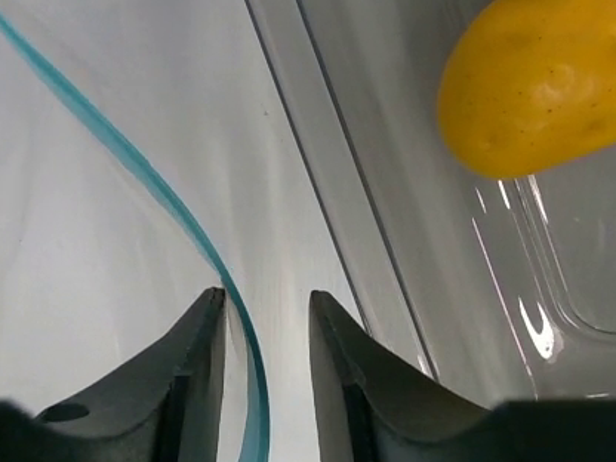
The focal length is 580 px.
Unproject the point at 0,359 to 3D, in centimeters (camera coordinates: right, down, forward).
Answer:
(-20.4, 8.5, 37.1)

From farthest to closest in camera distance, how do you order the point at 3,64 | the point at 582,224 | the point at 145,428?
the point at 3,64 → the point at 582,224 → the point at 145,428

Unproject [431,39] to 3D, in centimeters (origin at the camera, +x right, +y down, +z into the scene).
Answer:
(5.5, -8.5, 26.0)

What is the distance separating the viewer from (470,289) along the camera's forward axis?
0.918 ft

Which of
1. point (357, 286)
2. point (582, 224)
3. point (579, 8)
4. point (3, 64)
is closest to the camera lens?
point (579, 8)

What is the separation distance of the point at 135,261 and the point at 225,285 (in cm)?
5.7

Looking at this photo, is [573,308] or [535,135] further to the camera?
[573,308]

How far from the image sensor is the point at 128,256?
328mm

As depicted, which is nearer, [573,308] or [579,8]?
[579,8]

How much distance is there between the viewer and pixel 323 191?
11.36 inches

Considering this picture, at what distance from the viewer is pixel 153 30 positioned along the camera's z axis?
29.4 centimetres

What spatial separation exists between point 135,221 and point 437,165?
16.6cm

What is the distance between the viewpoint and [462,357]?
288mm

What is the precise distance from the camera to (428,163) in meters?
0.27

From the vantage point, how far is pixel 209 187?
30.5 centimetres

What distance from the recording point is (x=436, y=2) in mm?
256

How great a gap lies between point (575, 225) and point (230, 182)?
0.17m

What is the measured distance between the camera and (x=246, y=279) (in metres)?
0.31

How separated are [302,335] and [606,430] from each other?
0.917ft

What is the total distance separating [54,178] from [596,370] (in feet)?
0.99

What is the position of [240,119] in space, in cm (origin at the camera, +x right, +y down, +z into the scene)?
(-3.4, -5.7, 29.2)

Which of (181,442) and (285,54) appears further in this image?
(285,54)

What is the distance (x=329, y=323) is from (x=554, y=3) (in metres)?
0.15
